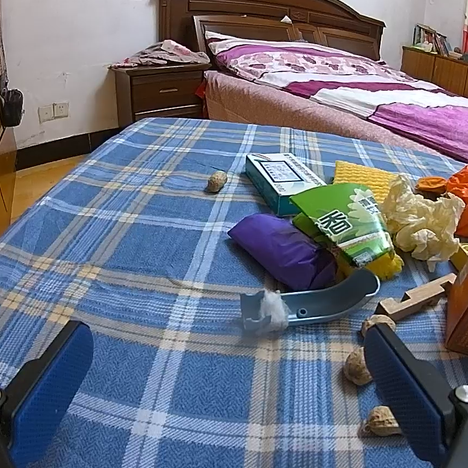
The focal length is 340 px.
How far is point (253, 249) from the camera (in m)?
0.212
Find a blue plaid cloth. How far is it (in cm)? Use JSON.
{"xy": [200, 438], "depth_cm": 11.8}
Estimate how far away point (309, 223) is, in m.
0.202
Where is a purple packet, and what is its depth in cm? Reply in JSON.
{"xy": [276, 243], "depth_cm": 20.1}
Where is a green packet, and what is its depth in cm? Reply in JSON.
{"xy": [345, 214], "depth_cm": 18.6}
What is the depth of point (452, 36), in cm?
256.2
